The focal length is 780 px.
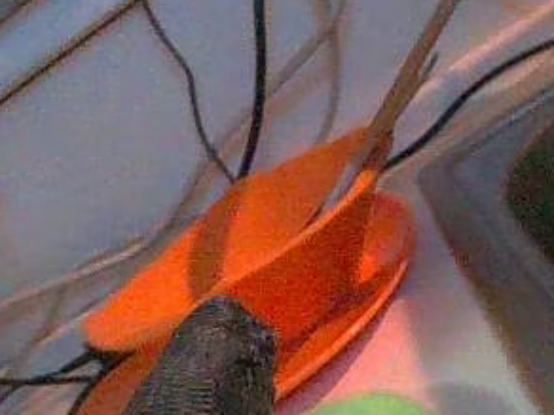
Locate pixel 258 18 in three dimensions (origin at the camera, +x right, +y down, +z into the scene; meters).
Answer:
(-0.010, -0.115, 0.489)

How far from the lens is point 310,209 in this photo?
48.0 cm

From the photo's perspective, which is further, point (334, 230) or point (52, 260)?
point (52, 260)

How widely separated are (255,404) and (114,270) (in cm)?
52.3

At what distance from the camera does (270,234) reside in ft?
1.607

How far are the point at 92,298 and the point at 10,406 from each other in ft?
0.350

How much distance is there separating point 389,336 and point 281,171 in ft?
0.572

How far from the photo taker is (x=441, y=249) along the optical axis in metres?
0.401

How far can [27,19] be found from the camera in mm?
548

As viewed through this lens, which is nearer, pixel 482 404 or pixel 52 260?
pixel 482 404

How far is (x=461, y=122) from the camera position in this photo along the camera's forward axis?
55.3cm

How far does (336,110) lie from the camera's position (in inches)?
22.71

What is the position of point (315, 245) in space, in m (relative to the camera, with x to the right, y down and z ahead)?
(0.018, 0.018, 0.352)

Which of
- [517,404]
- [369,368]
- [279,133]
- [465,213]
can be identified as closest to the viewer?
[517,404]

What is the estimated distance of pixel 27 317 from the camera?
0.624 m

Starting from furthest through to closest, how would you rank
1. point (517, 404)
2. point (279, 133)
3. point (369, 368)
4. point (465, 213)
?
point (279, 133), point (465, 213), point (369, 368), point (517, 404)

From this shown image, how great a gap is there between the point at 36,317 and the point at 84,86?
0.615ft

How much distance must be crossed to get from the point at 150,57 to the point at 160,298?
0.611 ft

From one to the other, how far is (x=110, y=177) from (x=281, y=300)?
26.7 cm

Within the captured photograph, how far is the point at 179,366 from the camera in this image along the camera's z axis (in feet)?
0.281

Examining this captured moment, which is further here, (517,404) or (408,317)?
(408,317)

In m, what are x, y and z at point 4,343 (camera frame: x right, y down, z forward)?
(-0.215, 0.110, 0.628)

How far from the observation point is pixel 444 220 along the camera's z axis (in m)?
0.428
